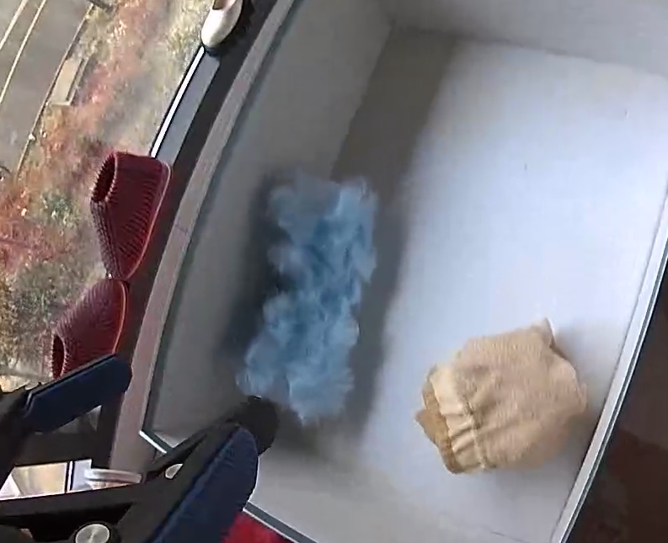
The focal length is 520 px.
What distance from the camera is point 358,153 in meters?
0.321

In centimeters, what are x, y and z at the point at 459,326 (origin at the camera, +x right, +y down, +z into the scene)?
(6.7, 3.0, 27.3)

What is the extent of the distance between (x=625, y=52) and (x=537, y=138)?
0.071 meters

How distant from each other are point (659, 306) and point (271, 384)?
8.15 inches

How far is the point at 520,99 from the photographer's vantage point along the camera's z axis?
27.3 cm

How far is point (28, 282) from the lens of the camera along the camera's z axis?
92.1cm

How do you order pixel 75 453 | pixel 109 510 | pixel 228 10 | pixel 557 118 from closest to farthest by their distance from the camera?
1. pixel 109 510
2. pixel 557 118
3. pixel 228 10
4. pixel 75 453

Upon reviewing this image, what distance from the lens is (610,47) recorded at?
0.771 ft

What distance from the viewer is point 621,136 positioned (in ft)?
0.795

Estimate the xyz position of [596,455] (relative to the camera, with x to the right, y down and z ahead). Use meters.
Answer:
(0.085, 0.063, 0.149)

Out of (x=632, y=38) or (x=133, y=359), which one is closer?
(x=632, y=38)

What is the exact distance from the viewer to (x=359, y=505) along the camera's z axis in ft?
0.811

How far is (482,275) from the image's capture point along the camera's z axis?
0.889 ft

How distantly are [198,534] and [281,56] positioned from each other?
22.6cm

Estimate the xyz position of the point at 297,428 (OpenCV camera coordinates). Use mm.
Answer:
(-25, 94, 305)

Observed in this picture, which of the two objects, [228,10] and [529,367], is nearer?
[529,367]

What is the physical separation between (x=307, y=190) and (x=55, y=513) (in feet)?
0.664

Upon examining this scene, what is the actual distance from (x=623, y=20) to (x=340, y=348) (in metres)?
0.228

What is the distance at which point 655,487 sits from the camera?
0.691 ft

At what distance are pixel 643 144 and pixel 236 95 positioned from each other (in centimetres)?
90.5

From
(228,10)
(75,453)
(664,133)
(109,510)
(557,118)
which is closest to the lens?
(109,510)

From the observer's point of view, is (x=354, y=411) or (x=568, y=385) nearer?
(x=568, y=385)

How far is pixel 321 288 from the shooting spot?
28.0cm
